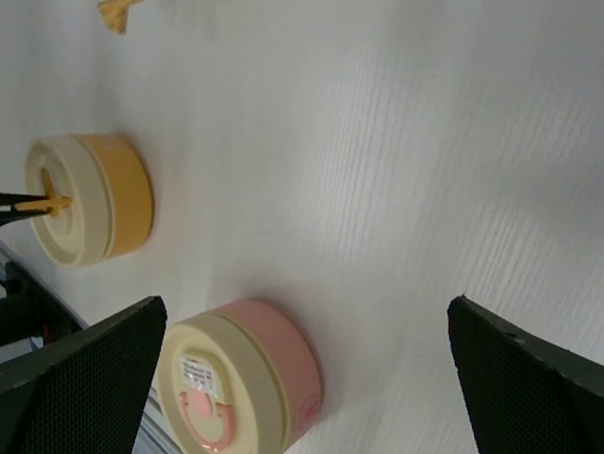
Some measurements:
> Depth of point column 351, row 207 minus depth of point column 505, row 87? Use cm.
about 7.1 cm
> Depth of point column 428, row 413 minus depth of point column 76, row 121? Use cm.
about -21.1 cm
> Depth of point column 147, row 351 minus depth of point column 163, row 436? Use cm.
about -37.5 cm
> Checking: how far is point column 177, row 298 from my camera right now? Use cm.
about 43.5 cm
